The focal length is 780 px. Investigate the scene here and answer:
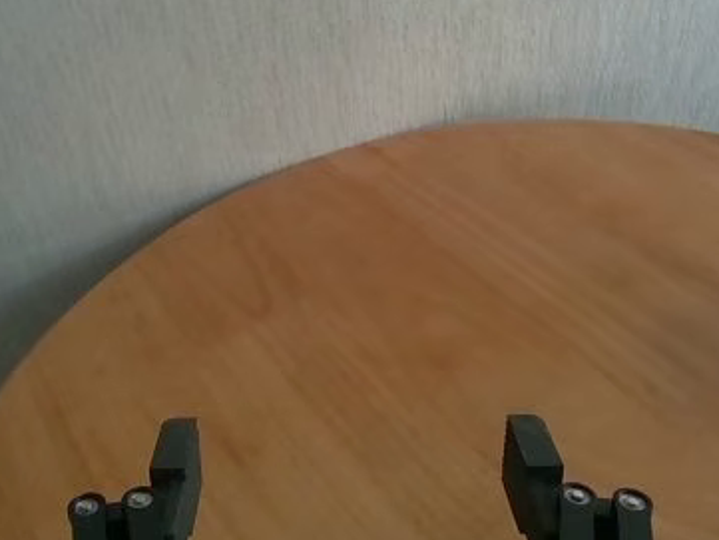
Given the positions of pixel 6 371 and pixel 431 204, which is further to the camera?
pixel 6 371

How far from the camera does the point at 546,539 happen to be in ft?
0.48

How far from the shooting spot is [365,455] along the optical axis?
1.212 feet

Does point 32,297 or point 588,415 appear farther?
point 32,297

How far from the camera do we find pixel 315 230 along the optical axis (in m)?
0.49

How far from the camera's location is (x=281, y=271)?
464mm

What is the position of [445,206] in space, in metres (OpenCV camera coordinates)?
(0.053, -0.040, 0.493)

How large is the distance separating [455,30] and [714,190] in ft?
0.62

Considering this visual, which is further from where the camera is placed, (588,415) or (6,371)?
(6,371)

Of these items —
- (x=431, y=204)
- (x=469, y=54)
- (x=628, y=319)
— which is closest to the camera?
(x=628, y=319)

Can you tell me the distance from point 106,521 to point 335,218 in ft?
1.20

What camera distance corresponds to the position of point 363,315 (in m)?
0.43

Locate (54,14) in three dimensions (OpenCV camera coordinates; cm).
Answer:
(-17.0, -14.2, 41.6)

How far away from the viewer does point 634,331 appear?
1.339ft

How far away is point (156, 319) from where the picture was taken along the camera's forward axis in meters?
0.44

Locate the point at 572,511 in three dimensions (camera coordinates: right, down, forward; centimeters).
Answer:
(3.7, 4.2, 14.4)

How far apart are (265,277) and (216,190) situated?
100 millimetres

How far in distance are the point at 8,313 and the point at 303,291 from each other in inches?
8.91

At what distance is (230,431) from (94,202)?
0.662ft

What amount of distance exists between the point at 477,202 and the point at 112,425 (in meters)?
0.25

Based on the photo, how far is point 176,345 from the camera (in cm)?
42.8

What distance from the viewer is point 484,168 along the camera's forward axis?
0.52 meters

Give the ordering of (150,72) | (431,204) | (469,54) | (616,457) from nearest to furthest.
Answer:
(616,457) → (150,72) → (431,204) → (469,54)
